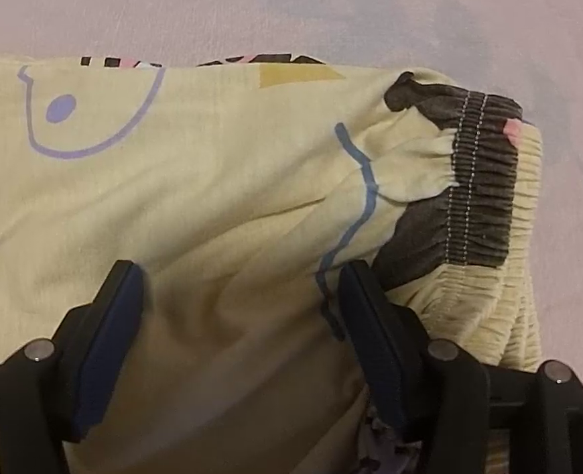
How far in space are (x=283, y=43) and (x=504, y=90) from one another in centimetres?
10.3

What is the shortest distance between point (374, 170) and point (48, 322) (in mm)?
108

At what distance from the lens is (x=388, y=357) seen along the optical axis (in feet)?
0.286

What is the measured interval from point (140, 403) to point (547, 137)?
0.615 feet

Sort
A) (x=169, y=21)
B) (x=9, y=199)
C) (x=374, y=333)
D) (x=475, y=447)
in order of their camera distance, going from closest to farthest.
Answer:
(x=475, y=447)
(x=374, y=333)
(x=9, y=199)
(x=169, y=21)

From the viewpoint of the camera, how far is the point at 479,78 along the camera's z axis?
0.161 meters

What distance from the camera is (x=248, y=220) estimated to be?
12.2 cm

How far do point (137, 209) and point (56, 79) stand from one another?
0.057 metres

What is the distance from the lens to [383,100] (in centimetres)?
11.5

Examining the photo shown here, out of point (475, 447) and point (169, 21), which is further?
point (169, 21)

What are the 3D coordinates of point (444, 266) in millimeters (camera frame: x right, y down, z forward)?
(44, 9, 112)

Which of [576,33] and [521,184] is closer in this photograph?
[521,184]

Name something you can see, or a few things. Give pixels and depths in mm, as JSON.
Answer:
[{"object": "pants", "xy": [177, 184], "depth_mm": 118}, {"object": "dark elastic waistband", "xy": [479, 178], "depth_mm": 108}]

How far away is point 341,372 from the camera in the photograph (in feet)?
0.377

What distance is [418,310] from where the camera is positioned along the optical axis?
0.113m

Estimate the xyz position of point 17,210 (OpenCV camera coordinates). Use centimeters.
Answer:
(-9.0, -0.6, 11.5)

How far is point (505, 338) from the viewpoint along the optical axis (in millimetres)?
106

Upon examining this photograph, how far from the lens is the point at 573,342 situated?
0.127 metres
